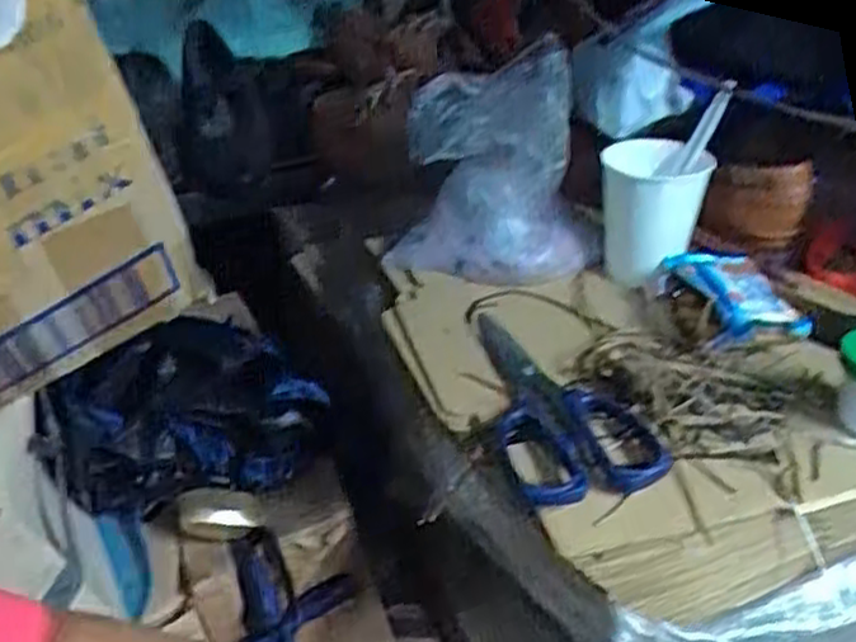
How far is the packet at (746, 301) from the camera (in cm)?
56.4
